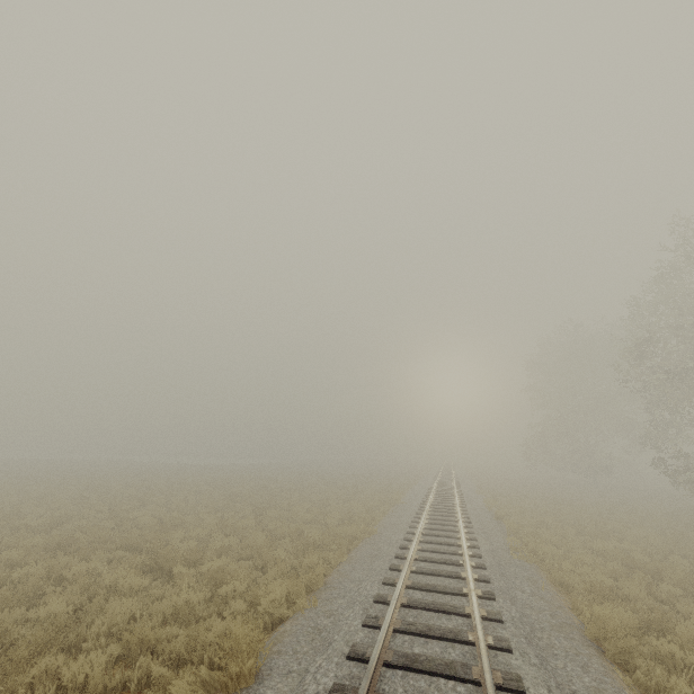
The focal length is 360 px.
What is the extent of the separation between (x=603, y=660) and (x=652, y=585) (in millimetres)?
6379

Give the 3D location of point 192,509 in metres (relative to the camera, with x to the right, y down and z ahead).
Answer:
(-7.90, 8.35, 18.19)

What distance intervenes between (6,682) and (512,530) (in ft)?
49.5

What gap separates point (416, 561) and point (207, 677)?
640 centimetres

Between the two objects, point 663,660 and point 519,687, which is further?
point 663,660

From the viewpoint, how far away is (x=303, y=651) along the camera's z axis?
5927 millimetres

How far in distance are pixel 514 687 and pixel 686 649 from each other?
4209 millimetres

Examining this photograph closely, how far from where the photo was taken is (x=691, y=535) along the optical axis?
54.7 feet

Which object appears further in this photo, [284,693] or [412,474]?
[412,474]

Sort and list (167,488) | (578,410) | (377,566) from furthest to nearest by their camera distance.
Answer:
(578,410), (167,488), (377,566)

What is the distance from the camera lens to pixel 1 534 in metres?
12.5

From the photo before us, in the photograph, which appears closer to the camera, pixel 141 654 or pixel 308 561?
pixel 141 654

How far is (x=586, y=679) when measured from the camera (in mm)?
5551

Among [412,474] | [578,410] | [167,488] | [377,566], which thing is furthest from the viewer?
[412,474]

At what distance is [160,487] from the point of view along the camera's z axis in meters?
24.2

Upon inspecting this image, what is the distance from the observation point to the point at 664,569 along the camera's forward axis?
34.6 feet

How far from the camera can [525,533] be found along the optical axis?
15.8 m

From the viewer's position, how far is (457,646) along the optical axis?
19.8 ft

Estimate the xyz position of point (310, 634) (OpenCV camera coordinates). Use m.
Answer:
(-0.67, 5.19, 6.45)

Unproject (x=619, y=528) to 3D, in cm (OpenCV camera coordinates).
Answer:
(1249, 843, 1679)
